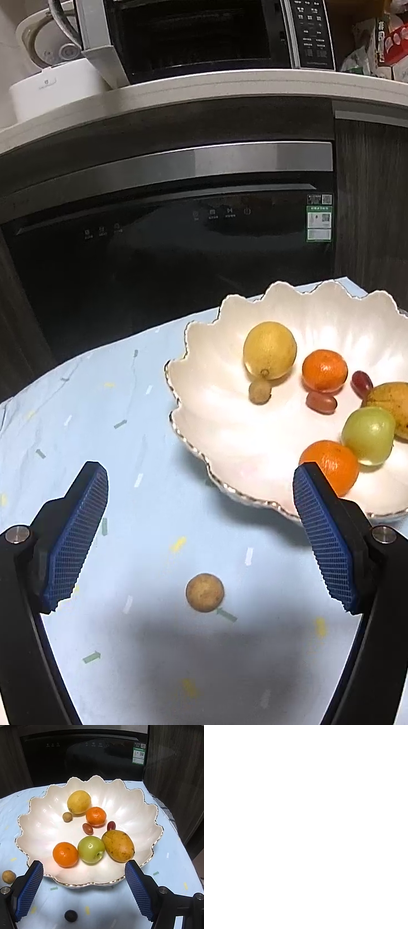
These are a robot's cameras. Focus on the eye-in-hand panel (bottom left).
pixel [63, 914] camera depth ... 19 centimeters
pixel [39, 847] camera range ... 25 centimeters
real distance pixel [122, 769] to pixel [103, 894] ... 45 centimeters
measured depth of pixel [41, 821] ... 29 centimeters
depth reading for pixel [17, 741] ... 50 centimeters
